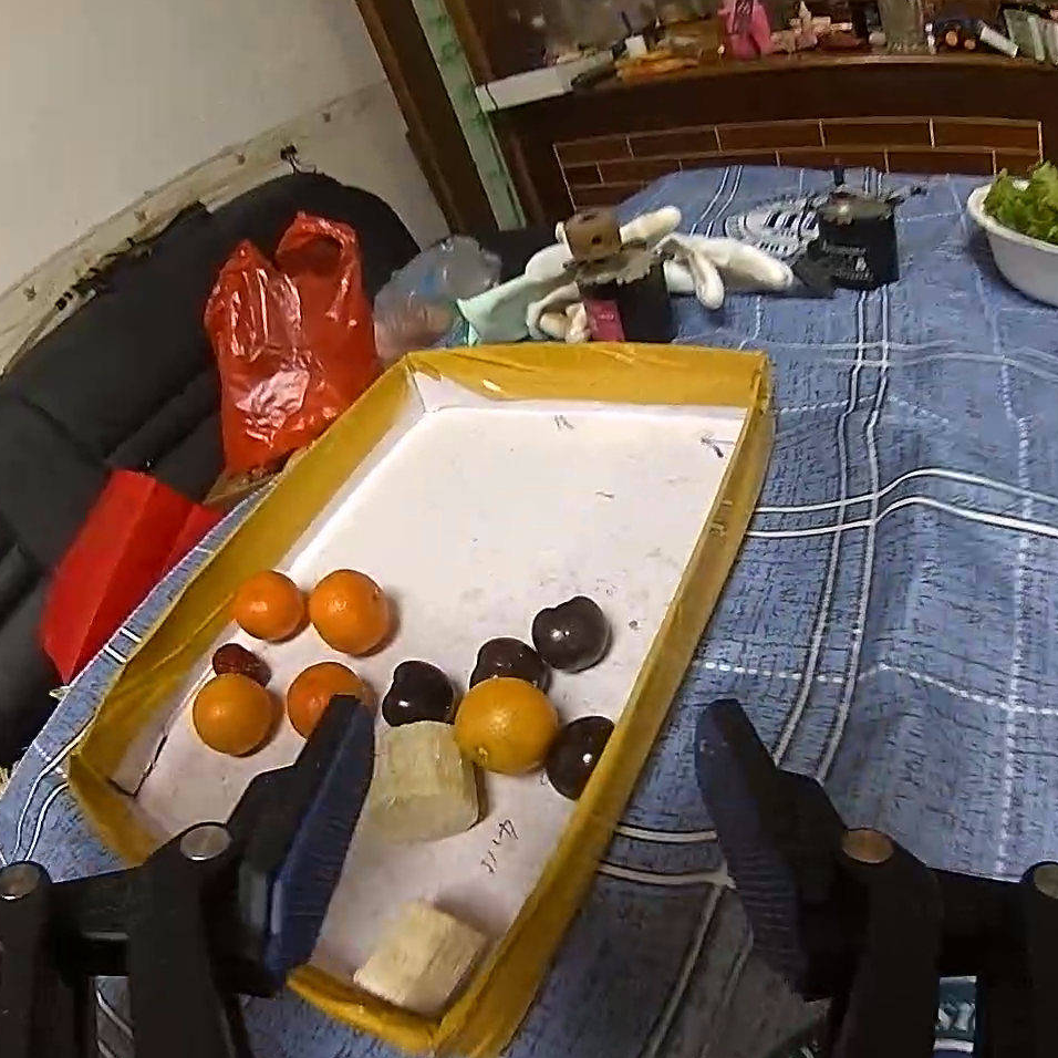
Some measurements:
distance from the small orange at <348, 605> to the small dark round fruit at <569, 635>:
10 centimetres.
the small dark round fruit at <569, 635> width, estimated:
3 centimetres.
the small orange at <348, 605> width across:
4 centimetres.
the small orange at <348, 605> camera range:
28 centimetres.
